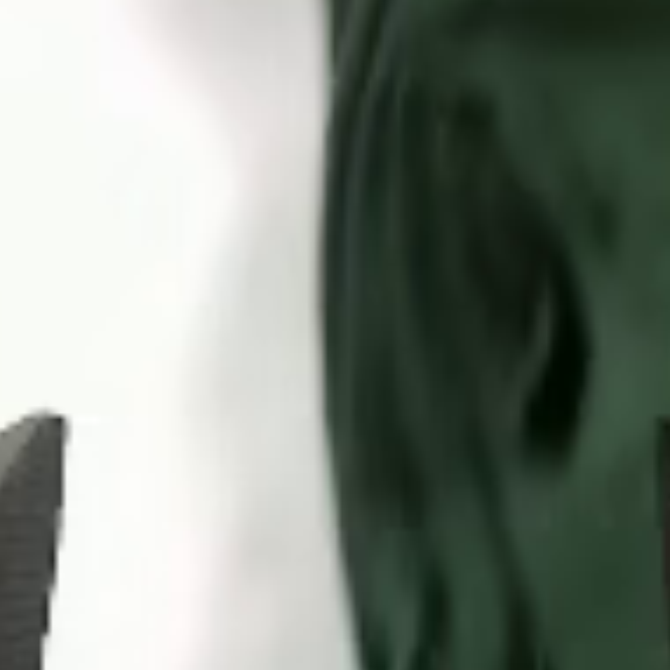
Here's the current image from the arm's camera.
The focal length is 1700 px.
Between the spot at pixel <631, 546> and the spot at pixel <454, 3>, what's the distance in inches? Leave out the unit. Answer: 3.6
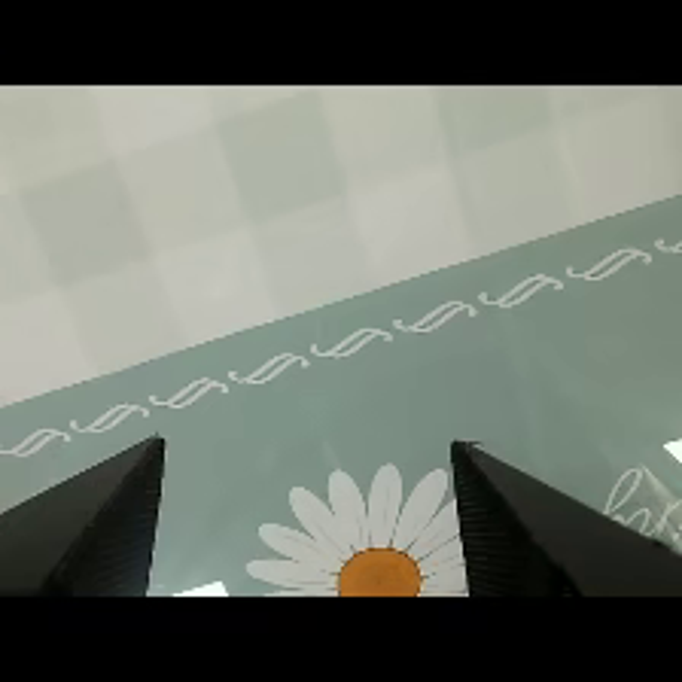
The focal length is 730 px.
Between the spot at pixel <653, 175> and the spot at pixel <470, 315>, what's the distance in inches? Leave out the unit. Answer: 3.4
